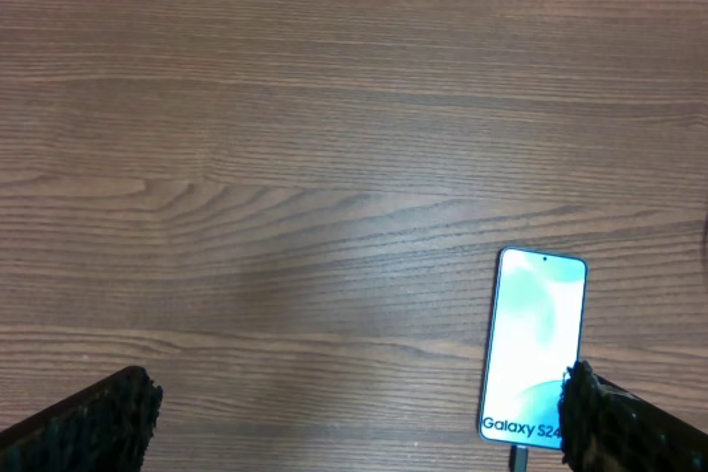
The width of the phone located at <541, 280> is 7 cm.
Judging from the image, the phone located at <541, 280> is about 16 cm long.
